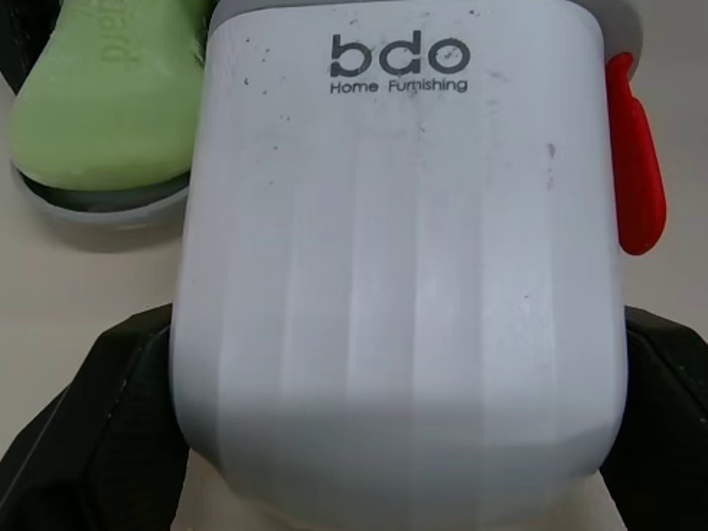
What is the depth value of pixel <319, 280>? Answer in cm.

6.9

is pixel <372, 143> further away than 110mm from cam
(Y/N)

N

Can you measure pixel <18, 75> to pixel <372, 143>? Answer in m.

0.124

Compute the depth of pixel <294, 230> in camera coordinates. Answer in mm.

72

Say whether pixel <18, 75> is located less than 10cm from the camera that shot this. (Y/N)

N

